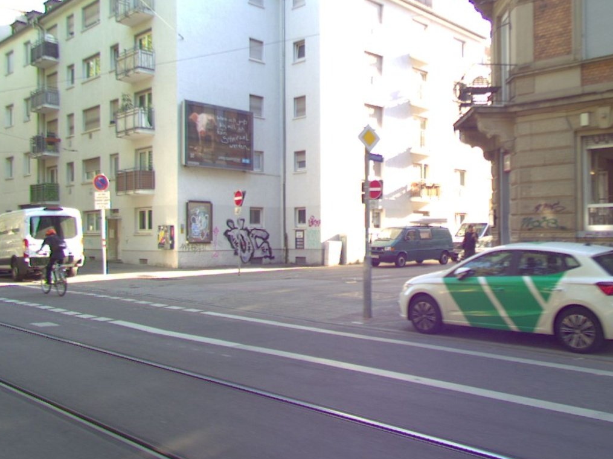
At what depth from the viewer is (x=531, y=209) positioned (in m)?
14.6

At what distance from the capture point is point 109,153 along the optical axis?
31910 millimetres

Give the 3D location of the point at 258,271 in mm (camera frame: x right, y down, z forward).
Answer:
(-2054, 1801, 27171)

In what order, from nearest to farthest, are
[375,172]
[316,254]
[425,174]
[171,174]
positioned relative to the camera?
[171,174], [316,254], [375,172], [425,174]

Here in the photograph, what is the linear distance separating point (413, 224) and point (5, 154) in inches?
1142

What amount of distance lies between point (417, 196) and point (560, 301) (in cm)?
2567

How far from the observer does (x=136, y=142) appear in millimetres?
29925

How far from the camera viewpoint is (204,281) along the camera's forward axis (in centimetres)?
2169

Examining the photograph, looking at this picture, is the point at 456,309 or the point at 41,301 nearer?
the point at 456,309

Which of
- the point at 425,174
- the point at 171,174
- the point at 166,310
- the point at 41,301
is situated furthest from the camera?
the point at 425,174

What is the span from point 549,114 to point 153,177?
19.3m

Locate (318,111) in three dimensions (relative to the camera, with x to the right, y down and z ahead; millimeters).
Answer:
(627, -5548, 29134)

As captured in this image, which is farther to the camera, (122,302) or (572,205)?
(122,302)

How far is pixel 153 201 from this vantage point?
28712mm

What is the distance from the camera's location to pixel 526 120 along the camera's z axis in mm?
14722

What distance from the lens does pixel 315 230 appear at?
1151 inches

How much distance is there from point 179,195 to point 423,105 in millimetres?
14756

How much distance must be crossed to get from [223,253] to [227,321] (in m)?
17.7

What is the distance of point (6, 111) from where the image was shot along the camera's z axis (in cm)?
4280

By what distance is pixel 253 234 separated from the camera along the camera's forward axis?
98.5 ft

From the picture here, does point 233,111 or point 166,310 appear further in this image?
point 233,111

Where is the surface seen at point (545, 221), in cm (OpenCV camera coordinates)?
(590, -20, 1433)

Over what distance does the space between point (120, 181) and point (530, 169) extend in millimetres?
20620
